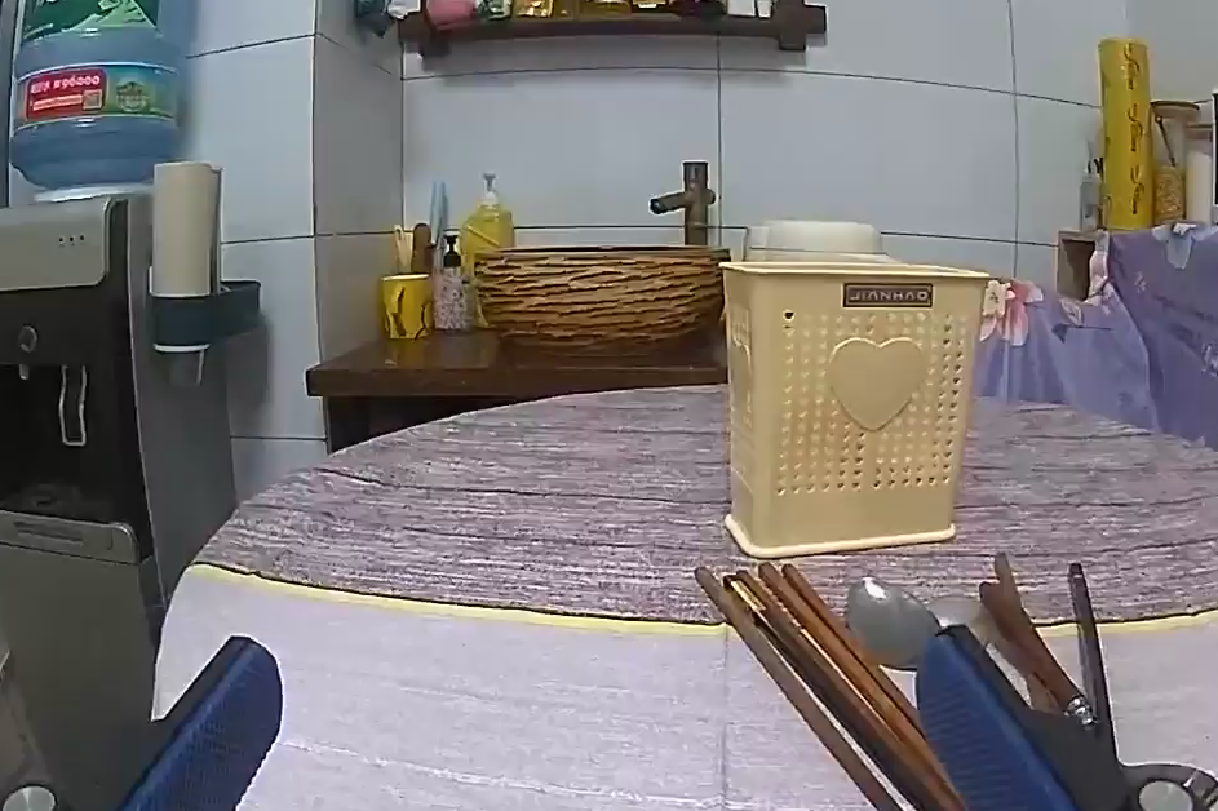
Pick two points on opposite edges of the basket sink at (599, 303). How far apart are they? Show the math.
Real span ≈ 13.0 cm
Edges: (598, 248), (600, 345)
Span in pixels = sqrt((600 - 598)^2 + (345 - 248)^2) = 97 px
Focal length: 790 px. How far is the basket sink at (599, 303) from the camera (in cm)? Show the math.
Depth = focal length * real span / span in pixels = 790 * 13.0 / 97 = 105.9 cm
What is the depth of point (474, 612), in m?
0.369
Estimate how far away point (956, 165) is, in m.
1.370
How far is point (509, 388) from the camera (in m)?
1.035
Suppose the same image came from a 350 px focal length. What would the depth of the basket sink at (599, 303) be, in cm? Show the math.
Depth = focal length * real span / span in pixels = 350 * 13.0 / 97 = 46.9 cm
